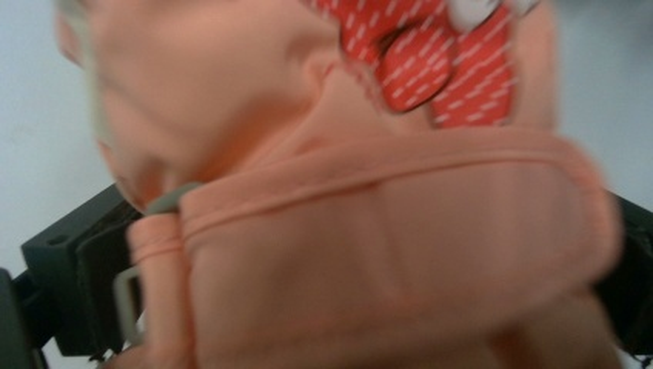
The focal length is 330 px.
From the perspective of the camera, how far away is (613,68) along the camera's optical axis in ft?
0.463

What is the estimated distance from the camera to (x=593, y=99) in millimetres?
143

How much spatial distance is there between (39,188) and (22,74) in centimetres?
4.9

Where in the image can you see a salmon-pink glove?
(370, 254)

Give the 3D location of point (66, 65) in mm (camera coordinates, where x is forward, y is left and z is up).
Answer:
(134, 105, 48)

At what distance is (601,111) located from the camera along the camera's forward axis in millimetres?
142

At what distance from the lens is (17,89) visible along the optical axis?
0.132 m

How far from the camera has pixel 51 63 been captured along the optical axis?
0.441 feet

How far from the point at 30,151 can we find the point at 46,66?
0.118 ft

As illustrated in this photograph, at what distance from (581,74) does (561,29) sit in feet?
0.069

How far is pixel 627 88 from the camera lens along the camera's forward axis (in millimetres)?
141

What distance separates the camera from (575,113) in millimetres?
144

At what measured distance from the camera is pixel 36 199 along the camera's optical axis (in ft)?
0.402

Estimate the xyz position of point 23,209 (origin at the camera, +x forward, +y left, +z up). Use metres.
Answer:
(0.122, 0.111, -0.010)

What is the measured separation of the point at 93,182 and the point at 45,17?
7.6cm
